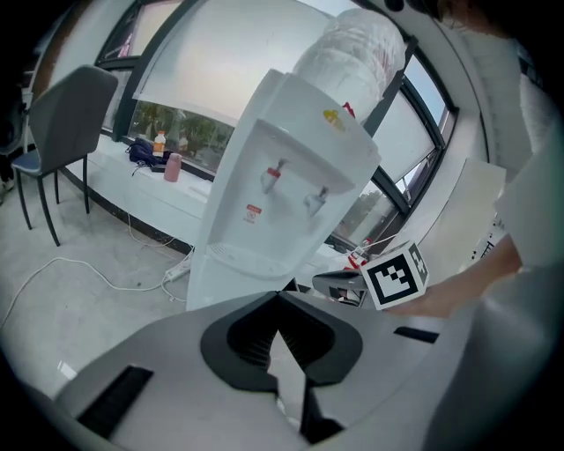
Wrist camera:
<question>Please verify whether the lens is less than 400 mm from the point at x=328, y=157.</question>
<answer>yes</answer>
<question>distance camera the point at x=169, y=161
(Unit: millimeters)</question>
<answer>520 mm</answer>
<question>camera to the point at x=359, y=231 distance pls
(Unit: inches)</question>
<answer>49 in</answer>
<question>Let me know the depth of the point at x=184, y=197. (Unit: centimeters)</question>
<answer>56 cm</answer>
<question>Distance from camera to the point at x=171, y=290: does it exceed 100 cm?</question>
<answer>no</answer>
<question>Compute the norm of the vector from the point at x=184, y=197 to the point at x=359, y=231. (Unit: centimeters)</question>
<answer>146 cm</answer>
